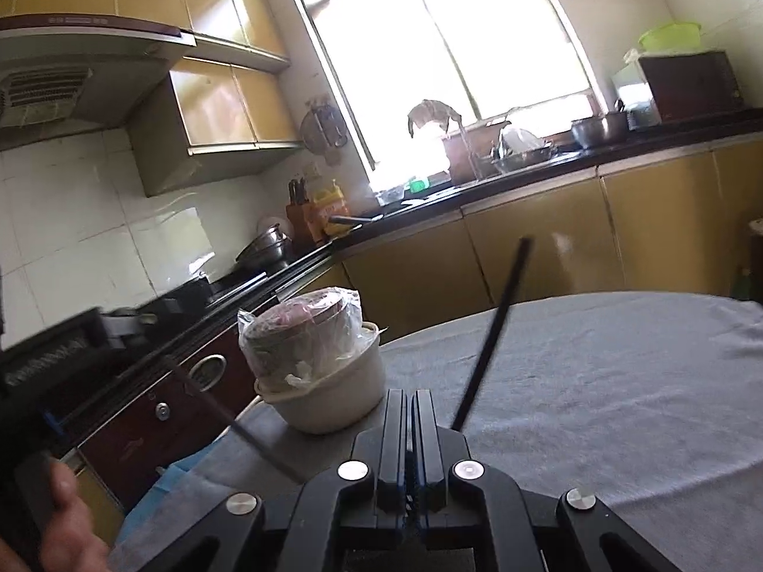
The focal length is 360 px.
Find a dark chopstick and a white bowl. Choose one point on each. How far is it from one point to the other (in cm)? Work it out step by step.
Dark chopstick: pixel (284, 469), depth ≈ 38.7 cm
White bowl: pixel (349, 392), depth ≈ 41.2 cm
Difference in the image plane ≈ 12.5 cm
Depth difference = 41.2 − 38.7 = 2.5 cm
Total distance = √(difference in the image plane² + depth difference²) = √(12.5² + 2.5²) = 12.7 cm
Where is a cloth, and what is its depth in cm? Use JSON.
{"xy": [694, 458], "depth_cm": 18.6}
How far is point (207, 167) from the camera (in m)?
1.17
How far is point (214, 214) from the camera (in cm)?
139.7
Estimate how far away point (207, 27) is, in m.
0.92
